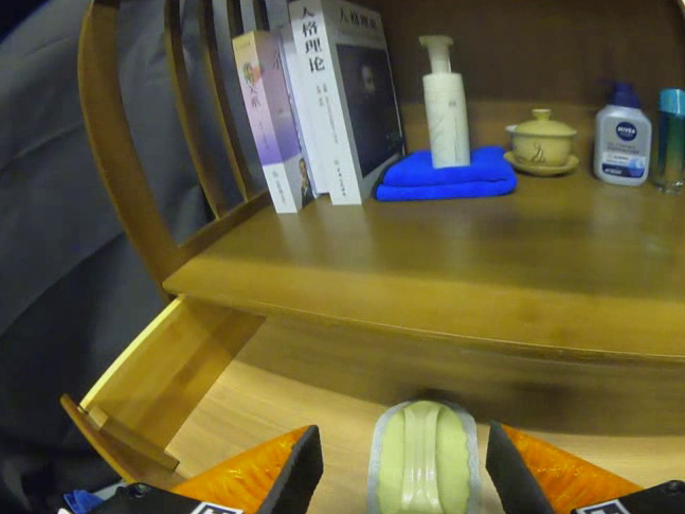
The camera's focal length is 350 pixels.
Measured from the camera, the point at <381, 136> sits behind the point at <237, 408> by 91 millimeters.
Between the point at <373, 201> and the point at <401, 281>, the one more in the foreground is the point at <401, 281>.
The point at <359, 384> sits 276 millimeters from the camera.
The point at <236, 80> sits 341 millimeters from the camera.
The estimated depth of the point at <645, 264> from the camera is 159 millimeters.
